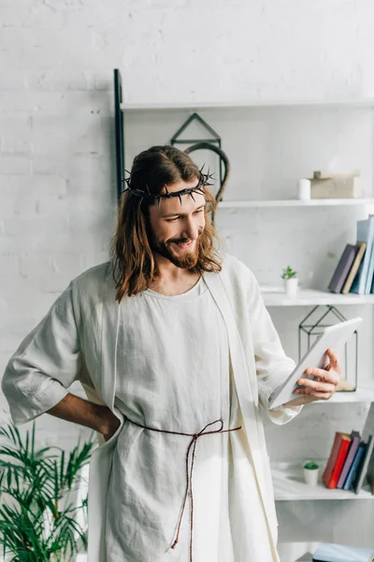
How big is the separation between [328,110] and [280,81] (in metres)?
0.20

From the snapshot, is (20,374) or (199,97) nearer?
(20,374)

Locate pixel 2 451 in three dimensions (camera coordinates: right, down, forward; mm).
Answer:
(-605, 556, 2141)

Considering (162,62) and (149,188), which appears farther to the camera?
(162,62)

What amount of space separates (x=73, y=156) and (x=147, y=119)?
29cm

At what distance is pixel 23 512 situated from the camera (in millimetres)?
1852

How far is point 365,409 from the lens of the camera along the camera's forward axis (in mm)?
2463

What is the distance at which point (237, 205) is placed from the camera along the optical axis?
2127 millimetres

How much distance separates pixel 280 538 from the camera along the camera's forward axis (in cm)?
247

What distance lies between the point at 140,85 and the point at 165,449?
54.8 inches

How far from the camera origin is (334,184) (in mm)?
2213

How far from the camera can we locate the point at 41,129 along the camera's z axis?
2283mm

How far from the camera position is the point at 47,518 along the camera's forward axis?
201 centimetres

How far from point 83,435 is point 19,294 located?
56 centimetres

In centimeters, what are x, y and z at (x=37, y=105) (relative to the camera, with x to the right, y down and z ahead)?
(-52, -61, 228)

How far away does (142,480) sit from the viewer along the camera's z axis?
4.34 ft

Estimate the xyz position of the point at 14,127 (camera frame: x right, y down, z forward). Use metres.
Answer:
(-0.60, -0.54, 2.29)

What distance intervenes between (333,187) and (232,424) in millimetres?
1128

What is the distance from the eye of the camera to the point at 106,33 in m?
2.25

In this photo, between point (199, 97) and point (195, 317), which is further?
point (199, 97)

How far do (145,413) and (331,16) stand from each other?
1636 mm
